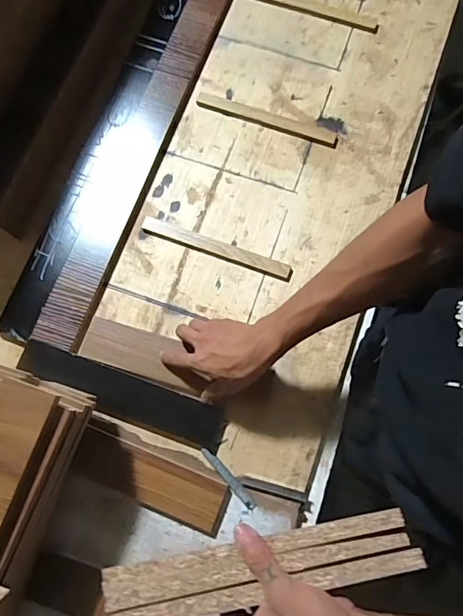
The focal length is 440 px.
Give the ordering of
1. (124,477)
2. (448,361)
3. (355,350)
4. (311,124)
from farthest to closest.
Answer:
1. (311,124)
2. (355,350)
3. (124,477)
4. (448,361)

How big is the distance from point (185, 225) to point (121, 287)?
138mm

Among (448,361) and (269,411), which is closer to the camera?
(448,361)

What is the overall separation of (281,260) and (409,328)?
266mm

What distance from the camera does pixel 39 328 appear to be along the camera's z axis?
0.633 m

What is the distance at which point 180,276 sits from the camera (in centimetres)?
66.8

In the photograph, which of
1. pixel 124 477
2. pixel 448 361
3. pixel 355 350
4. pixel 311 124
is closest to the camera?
pixel 448 361

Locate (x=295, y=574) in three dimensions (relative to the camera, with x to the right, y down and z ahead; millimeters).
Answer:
(55, 229, 378)

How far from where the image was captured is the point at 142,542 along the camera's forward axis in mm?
581

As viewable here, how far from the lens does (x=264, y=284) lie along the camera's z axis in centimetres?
66.1

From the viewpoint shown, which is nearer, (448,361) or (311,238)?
(448,361)

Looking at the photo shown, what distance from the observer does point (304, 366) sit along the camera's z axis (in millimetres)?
635

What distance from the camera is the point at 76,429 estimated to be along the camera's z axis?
1.600 feet

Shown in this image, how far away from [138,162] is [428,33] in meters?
0.558

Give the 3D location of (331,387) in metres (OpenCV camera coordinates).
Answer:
(0.141, 0.113, 0.627)

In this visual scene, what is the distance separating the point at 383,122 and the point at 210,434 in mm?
568

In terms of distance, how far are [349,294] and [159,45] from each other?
0.582 meters

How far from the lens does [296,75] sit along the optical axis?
745 mm

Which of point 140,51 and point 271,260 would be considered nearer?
point 271,260

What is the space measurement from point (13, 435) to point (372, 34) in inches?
32.62

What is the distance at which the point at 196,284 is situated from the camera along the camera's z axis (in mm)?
664

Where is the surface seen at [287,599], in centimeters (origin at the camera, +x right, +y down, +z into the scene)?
(4.3, 22.8, 34.5)

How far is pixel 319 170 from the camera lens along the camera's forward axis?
0.702 m
